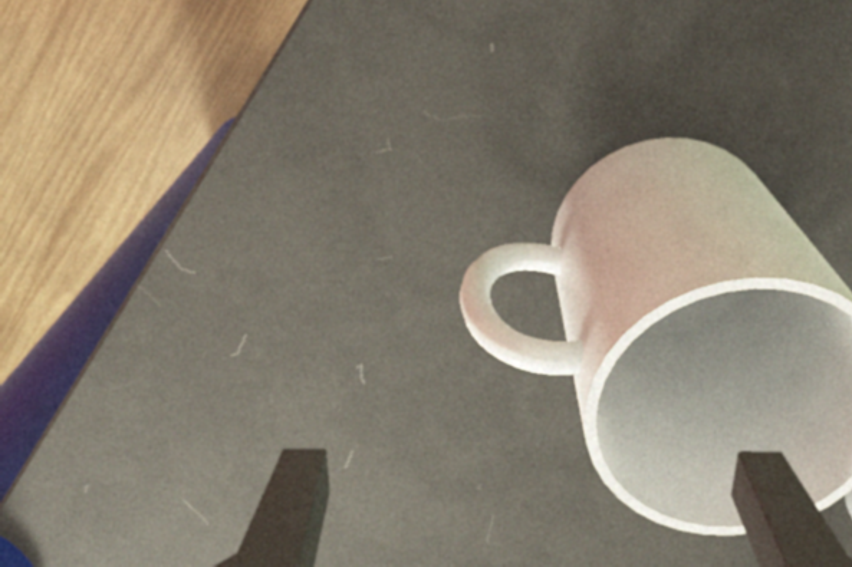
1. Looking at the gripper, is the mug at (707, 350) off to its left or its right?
right
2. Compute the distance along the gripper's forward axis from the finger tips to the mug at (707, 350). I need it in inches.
Close to 7.3 inches.
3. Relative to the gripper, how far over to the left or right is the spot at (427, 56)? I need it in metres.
My estimate is 0.025 metres left.
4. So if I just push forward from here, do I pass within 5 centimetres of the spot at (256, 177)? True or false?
false
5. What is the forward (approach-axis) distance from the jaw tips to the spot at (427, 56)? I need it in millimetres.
The spot at (427, 56): 207 millimetres.
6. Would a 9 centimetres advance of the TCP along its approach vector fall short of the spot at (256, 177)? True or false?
true
